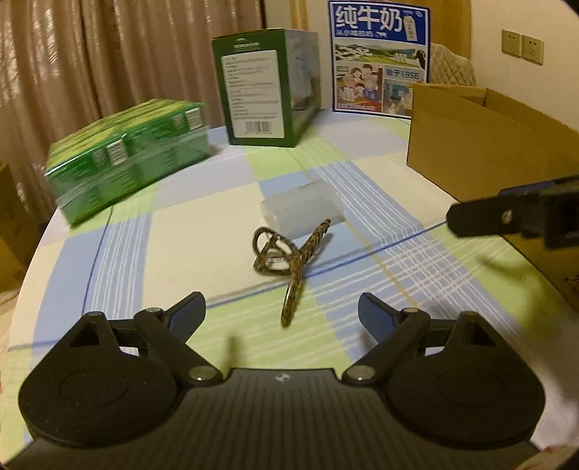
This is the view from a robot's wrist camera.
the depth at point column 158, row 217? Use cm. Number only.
30.9
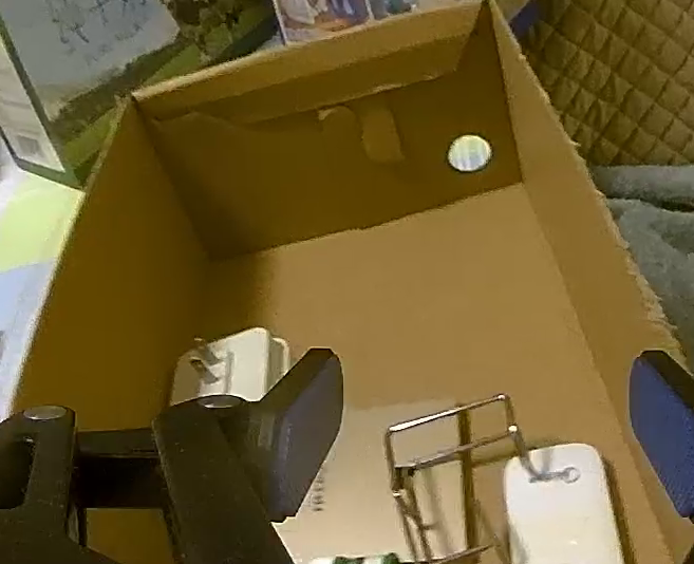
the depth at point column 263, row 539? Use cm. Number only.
7.2
